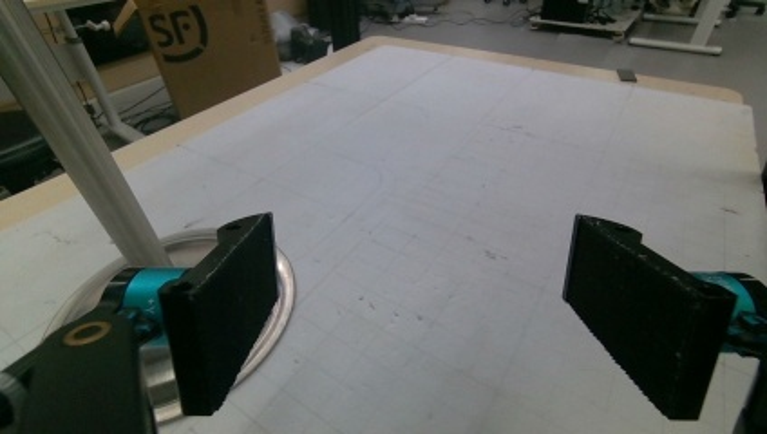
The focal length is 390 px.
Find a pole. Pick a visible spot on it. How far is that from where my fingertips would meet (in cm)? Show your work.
Where the fingertips would meet: at (417, 243), depth ≈ 11.4 cm
Pole: at (73, 145), depth ≈ 17.1 cm
Ahead = object depth - fingertip depth = 17.1 - 11.4 = 5.7 cm
Right of the fingertips ≈ -14.6 cm
Down from the fingertips ≈ -3.9 cm
Straight-line distance = √(ahead² + right² + down²) = √(5.7² + (-14.6)² + (-3.9)²) = 16.2 cm
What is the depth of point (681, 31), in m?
2.788
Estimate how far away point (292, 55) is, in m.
2.519
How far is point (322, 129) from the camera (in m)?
0.434
